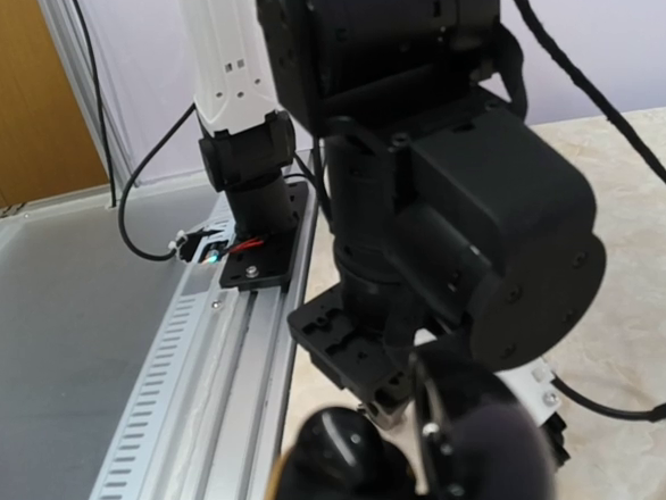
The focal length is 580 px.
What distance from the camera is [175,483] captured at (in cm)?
35.9

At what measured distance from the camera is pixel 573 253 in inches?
6.65

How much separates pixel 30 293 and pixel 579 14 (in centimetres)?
75.2

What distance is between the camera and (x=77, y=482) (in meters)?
0.37

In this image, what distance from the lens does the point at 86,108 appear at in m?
0.75

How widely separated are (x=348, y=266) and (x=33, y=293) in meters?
0.50

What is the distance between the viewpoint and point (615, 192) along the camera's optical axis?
53.6 cm

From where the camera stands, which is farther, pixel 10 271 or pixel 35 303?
pixel 10 271

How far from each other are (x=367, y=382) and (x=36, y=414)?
0.33 meters

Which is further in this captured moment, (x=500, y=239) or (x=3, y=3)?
(x=3, y=3)

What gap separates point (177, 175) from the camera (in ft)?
2.65

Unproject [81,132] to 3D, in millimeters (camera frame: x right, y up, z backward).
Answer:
(-637, 299, -1385)

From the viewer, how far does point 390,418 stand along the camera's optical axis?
306 mm

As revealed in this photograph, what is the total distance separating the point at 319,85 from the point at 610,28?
0.65 m

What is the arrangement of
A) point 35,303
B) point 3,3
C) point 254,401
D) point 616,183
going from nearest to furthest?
1. point 254,401
2. point 616,183
3. point 35,303
4. point 3,3

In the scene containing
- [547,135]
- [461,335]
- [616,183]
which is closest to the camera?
[461,335]

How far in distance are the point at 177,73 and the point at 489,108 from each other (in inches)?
25.07

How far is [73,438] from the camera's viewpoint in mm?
411

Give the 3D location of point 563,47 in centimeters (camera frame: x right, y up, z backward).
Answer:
(29.8, 26.3, -70.1)

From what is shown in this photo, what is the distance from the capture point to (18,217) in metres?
0.84

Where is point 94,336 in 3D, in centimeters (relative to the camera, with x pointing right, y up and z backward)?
(-22.5, -8.2, -52.0)

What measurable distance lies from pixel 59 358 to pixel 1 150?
47.05 inches

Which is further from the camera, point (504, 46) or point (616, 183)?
point (616, 183)
